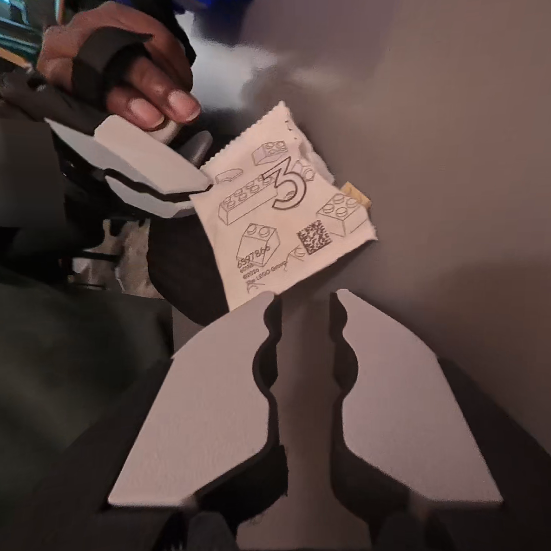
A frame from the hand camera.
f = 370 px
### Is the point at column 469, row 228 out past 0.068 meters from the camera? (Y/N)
Y

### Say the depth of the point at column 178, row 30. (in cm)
Approximately 27.0 centimeters

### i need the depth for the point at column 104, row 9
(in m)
Approximately 0.248 meters

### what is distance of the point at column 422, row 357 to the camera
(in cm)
Approximately 9.0 centimeters

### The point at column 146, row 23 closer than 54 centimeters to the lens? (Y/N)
Y

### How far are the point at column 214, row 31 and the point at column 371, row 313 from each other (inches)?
Approximately 11.7 inches

